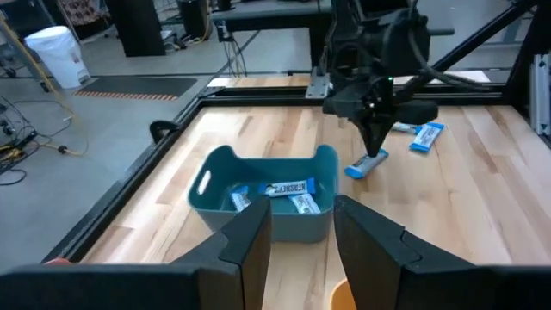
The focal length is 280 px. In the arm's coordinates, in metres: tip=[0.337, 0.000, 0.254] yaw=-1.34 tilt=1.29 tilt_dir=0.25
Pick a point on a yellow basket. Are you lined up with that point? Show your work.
Yellow basket: pixel (339, 296)
Where the gripper would land, going straight down: below the picture
Gap right in the picture ≈ 0.031 m
Gap up in the picture ≈ 0.056 m
Picture right, in the arm's axes = (cos(yaw), sin(yaw)) = (cos(-1.34), sin(-1.34)) = (0.229, -0.973)
Picture up, in the arm's axes = (-sin(yaw), cos(yaw)) = (0.973, 0.229)
Move = gap right × picture right + gap up × picture up = 0.031 × (0.229, -0.973) + 0.056 × (0.973, 0.229) = (0.062, -0.017) m
Target = tip + move = (0.337, 0.000) + (0.062, -0.017) = (0.399, -0.017) m
Distance to move = √(0.062² + (-0.017)²) = 0.064 m
Lined up (within 0.02 m)? 0.064 ≥ 0.02, so no
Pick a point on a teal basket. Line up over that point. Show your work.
Teal basket: pixel (236, 171)
Where the gripper would land, going straight down: below the picture
Gap right in the picture ≈ -0.102 m
Gap up in the picture ≈ 0.298 m
Picture right, in the arm's axes = (cos(yaw), sin(yaw)) = (cos(-1.34), sin(-1.34)) = (0.229, -0.973)
Picture up, in the arm's axes = (-sin(yaw), cos(yaw)) = (0.973, 0.229)
Move = gap right × picture right + gap up × picture up = -0.102 × (0.229, -0.973) + 0.298 × (0.973, 0.229) = (0.267, 0.167) m
Target = tip + move = (0.337, 0.000) + (0.267, 0.167) = (0.604, 0.167) m
Distance to move = √(0.267² + 0.167²) = 0.315 m
Lined up before the move (within 0.02 m)? 0.315 ≥ 0.02, so no
